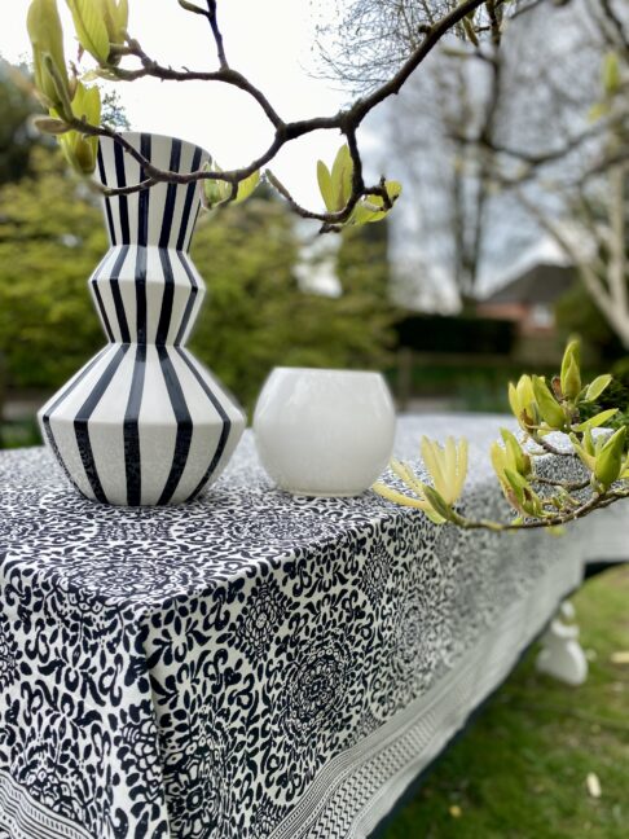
Q: How long would a straight line from pixel (121, 482) to the vase rim at (158, 137) be? Reply in plain English.
A: approx 10.3 inches
Q: I'm checking: the vase neck at (154, 202) further than 47 inches from the camera? (yes/no)
A: No
Q: Is pixel (89, 626) further away from the camera than the vase rim at (158, 137)? (yes/no)
A: No
Q: Distance between the black and white striped vase at (145, 354) and pixel (194, 479) please
Reply in plain English.
A: About 4.2 inches apart.
Q: I'd like the distance from the camera to the black and white striped vase at (145, 354). Reply in plain English.
A: 28.3 inches or so.
Q: What distance is the white vase rim at (326, 370) from the camera at? Reply in plain English.
A: Looks like 28.9 inches.
Q: Depth estimate for pixel (194, 479), please. Reply in plain English.
A: It's roughly 28.0 inches from the lens.
Q: Give me the depth of pixel (121, 482). Reply in plain English.
A: Close to 27.1 inches.
